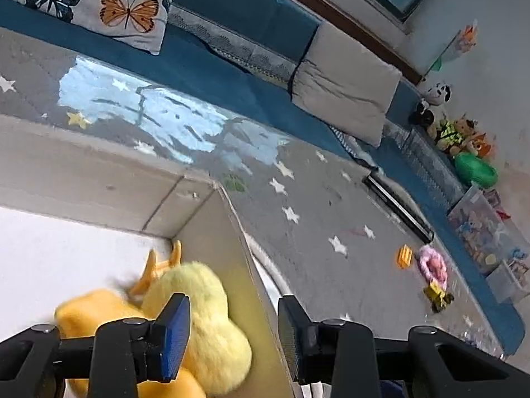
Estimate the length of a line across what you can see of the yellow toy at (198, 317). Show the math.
True size: about 7.7 cm
Edges: (164, 273), (244, 378)
Size in the image = sqrt((244 - 164)^2 + (378 - 273)^2) = 132 px
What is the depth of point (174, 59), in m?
1.486
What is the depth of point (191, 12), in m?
1.683
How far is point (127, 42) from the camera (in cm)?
135.2
